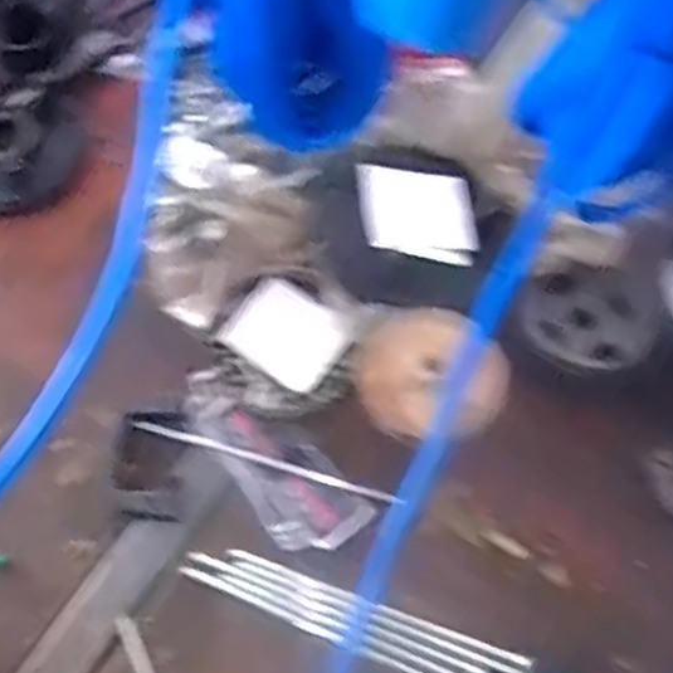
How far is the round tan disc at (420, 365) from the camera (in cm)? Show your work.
Opposite edges: (353, 373), (510, 373)
True size ≈ 10.2 cm
Size in pixels = 510 - 353 = 157 px
Focal length ≈ 940 px
Distance = focal length × true size / size in pixels = 940 × 10.2 / 157 = 61.1 cm
